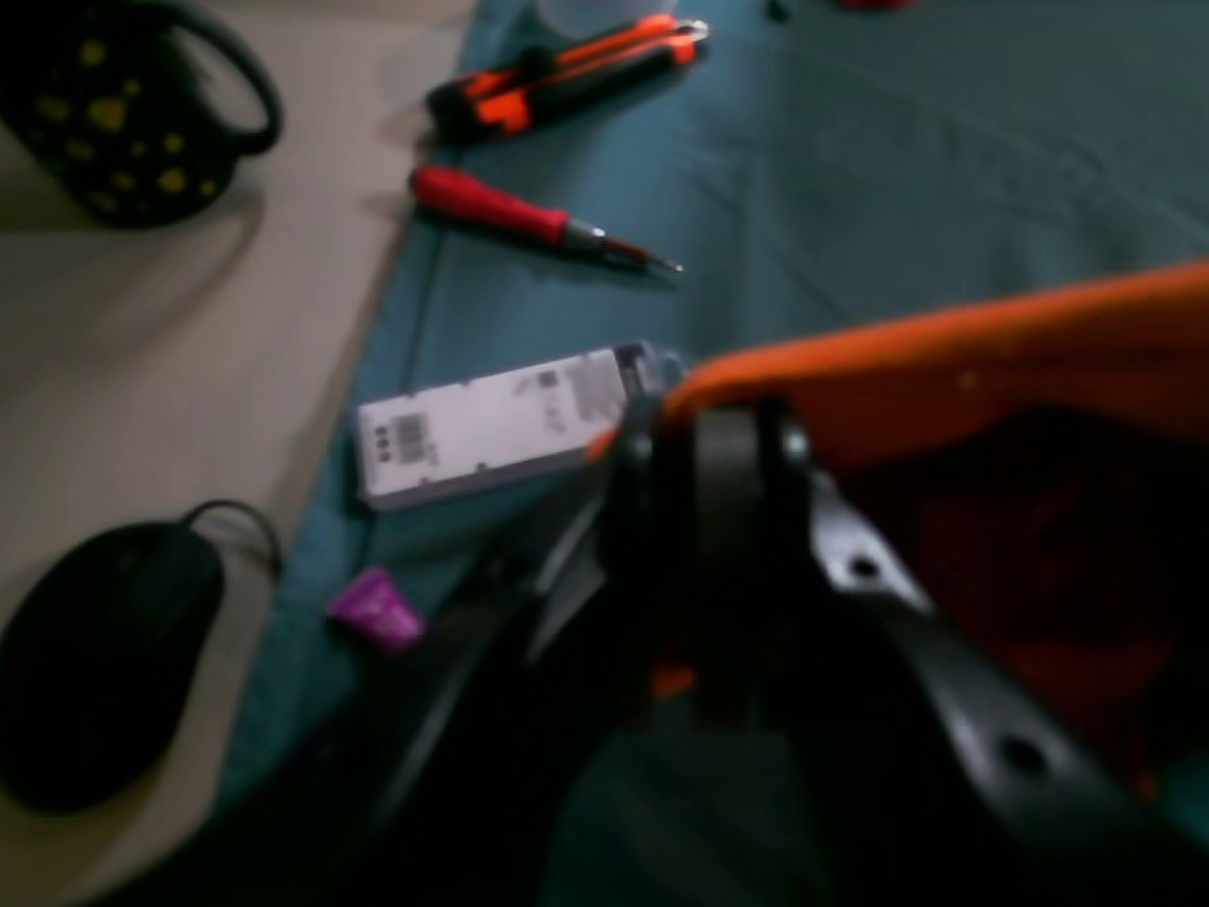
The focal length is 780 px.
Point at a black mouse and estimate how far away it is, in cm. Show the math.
Location: (99, 649)
Opposite edges: (43, 814), (143, 524)
Span in the image = sqrt((143 - 43)^2 + (814 - 524)^2) = 307 px
True span: about 10.4 cm
Depth = focal length * true span / span in the image = 780 * 10.4 / 307 = 26.4 cm
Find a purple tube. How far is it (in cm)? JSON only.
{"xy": [371, 611], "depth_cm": 29.0}
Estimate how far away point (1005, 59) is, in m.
0.411
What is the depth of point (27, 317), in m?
0.360
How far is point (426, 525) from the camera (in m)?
0.313
